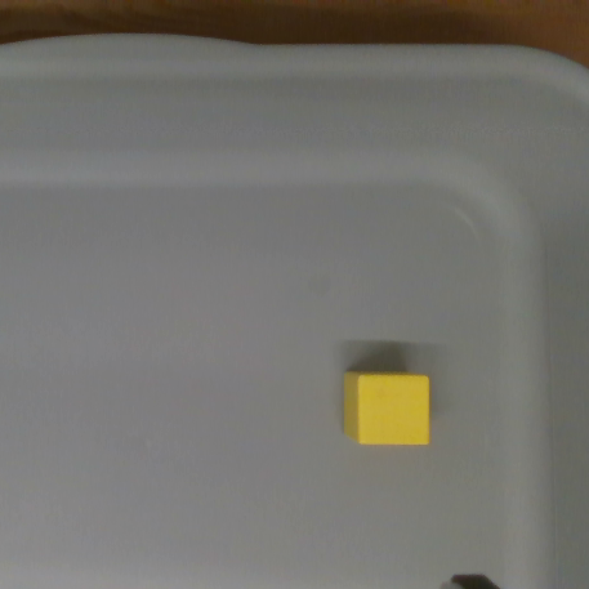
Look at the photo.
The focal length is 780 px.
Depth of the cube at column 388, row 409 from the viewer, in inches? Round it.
19
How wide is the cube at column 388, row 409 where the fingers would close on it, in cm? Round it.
5
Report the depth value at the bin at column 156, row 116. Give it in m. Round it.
0.53
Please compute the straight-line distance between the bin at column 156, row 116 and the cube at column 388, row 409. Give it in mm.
245
